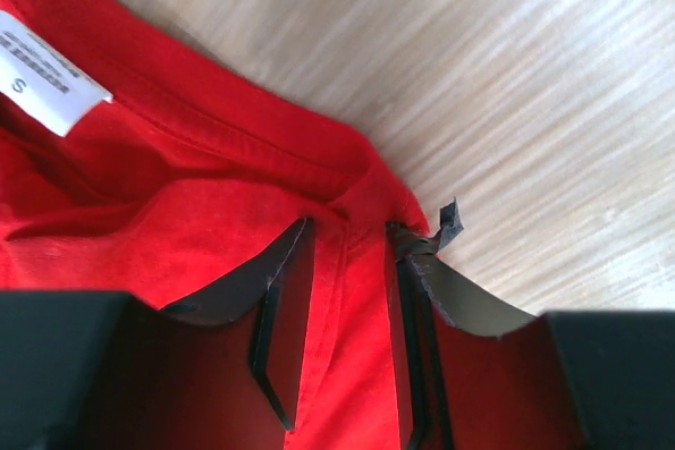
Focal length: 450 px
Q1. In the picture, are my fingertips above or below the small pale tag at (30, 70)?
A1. Below

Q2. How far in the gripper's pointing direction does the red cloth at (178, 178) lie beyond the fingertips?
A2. About 1.3 centimeters

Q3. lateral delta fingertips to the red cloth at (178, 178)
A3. 5.7 centimeters to the left

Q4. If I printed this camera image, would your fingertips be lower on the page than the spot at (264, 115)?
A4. Yes

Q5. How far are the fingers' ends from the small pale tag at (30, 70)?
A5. About 9.6 centimeters

